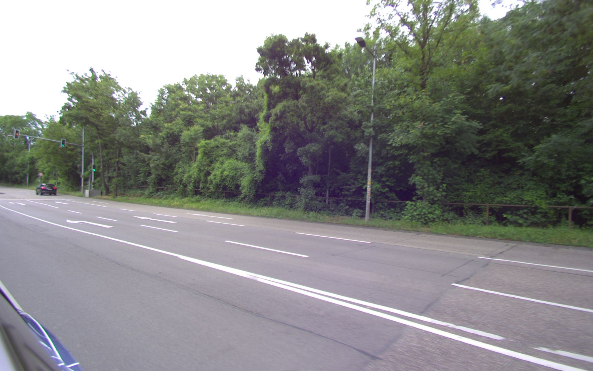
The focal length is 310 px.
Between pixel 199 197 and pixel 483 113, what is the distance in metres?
21.1

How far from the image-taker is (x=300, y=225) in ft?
42.9

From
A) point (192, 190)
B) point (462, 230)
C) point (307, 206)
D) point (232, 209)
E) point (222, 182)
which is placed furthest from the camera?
point (192, 190)

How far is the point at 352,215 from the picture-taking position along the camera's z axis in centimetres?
1586

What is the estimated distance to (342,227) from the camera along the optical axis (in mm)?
12978

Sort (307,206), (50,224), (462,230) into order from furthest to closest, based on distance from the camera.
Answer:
(307,206) > (50,224) > (462,230)

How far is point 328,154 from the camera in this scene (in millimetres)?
18074

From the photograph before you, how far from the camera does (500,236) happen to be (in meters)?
9.93

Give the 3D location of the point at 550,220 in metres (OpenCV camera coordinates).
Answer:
(9.08, 1.23, 10.83)

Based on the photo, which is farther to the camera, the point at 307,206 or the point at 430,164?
the point at 307,206

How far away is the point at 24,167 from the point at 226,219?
83585mm

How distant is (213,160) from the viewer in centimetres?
2497

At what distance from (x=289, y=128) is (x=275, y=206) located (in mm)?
4881

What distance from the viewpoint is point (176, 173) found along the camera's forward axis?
29169 millimetres

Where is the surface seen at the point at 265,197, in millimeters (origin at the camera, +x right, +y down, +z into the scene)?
(-1870, 870, 21463)

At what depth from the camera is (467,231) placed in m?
10.7

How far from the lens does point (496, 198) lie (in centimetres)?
1200

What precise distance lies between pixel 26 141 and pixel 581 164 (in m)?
102

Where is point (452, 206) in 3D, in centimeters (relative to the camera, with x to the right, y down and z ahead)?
(669, 92, 1287)

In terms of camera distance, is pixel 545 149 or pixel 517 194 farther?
pixel 545 149

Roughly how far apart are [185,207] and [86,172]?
2722 cm

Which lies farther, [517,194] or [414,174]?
[414,174]

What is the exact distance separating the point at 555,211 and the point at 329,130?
9673 mm
